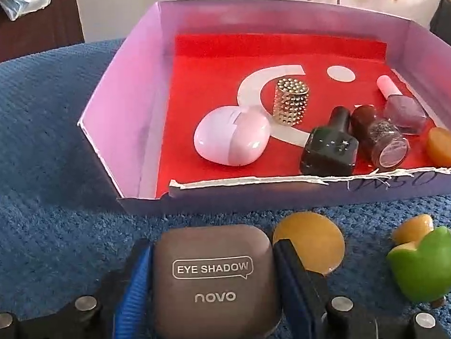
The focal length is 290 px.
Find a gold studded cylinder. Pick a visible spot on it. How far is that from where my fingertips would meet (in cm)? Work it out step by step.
Where the fingertips would meet: at (211, 249), depth ≈ 13.1 cm
Gold studded cylinder: at (290, 102), depth ≈ 21.0 cm
Ahead = object depth - fingertip depth = 21.0 - 13.1 = 7.9 cm
Right of the fingertips ≈ 5.9 cm
Down from the fingertips ≈ -8.7 cm
Distance = √(ahead² + right² + down²) = √(7.9² + 5.9² + (-8.7)²) = 13.1 cm
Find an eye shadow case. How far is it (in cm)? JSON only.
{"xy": [214, 283], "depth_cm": 10.3}
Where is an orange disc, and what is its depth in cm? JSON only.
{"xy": [309, 249], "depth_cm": 13.2}
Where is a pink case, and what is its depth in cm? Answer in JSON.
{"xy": [231, 141], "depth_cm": 17.4}
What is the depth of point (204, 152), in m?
0.18
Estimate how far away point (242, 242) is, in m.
0.11
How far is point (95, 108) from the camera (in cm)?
13.4
